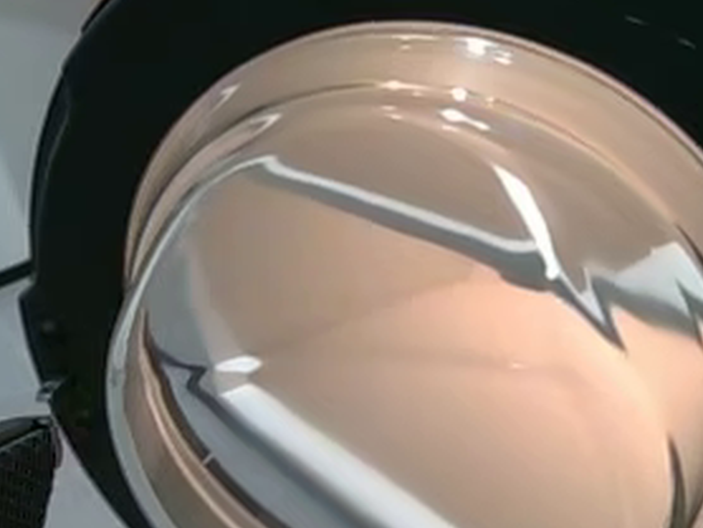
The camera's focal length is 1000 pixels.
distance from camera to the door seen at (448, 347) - 0.383 meters
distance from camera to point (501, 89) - 0.357 meters
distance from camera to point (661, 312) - 0.354 meters
